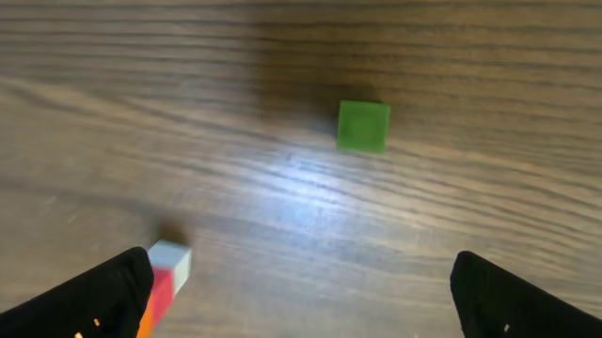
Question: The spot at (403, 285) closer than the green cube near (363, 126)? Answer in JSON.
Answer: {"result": false}

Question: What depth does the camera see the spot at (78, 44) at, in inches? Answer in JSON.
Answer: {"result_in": 7.8}

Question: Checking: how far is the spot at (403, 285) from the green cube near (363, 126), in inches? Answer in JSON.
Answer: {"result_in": 4.8}

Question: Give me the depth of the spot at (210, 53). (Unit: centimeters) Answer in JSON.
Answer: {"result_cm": 19.1}

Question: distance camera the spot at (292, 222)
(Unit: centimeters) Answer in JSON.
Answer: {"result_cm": 21.2}

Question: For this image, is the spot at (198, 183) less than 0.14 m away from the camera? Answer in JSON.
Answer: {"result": false}

